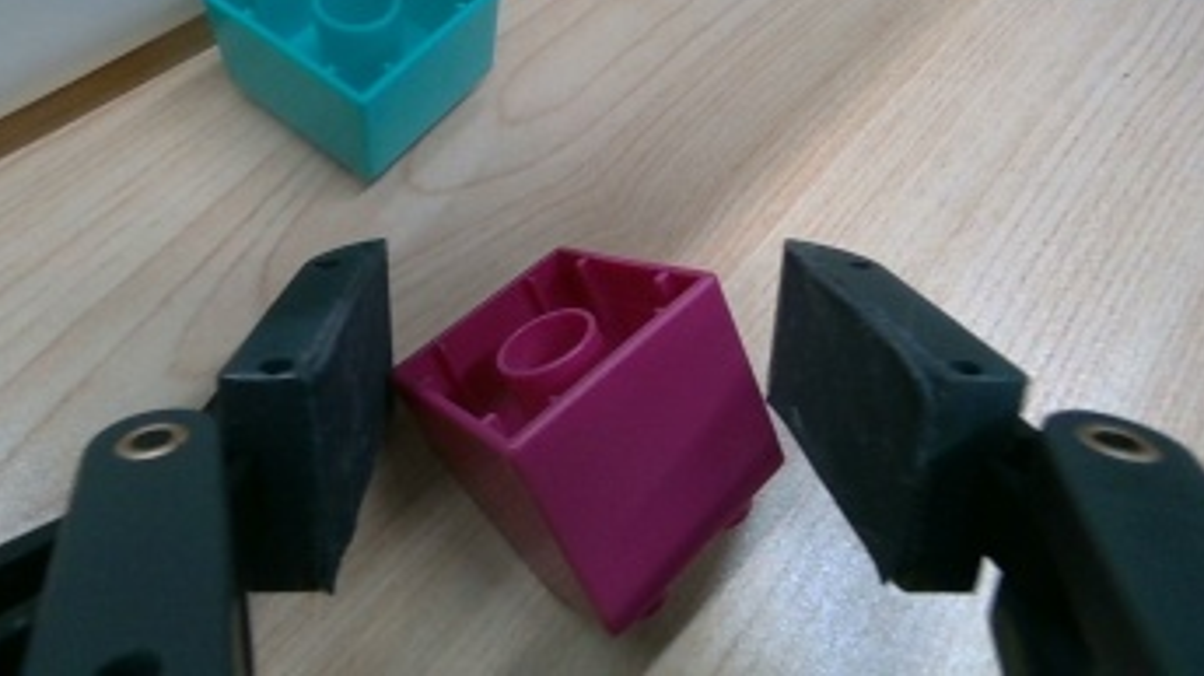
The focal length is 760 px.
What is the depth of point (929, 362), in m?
0.066
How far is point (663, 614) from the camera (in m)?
0.098
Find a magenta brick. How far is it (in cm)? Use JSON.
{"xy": [593, 422], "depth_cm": 8.0}
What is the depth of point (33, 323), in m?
0.108
